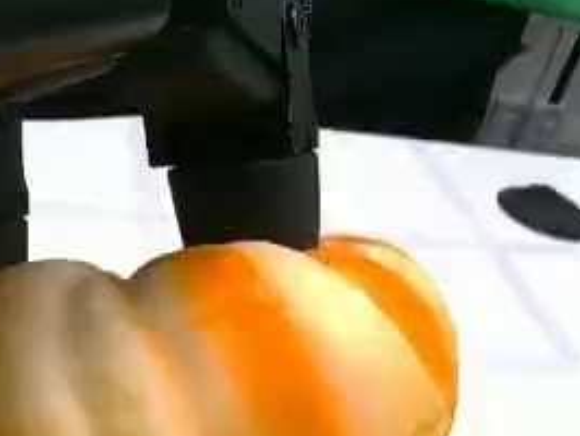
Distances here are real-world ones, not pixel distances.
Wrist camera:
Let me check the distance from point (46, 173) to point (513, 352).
22.0 centimetres
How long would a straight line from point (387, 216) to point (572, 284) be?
9.1 centimetres
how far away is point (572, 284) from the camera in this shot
41.8 centimetres
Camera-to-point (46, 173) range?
39.6 centimetres
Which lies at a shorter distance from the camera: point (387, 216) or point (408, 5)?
point (387, 216)
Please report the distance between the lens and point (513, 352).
35.9 centimetres
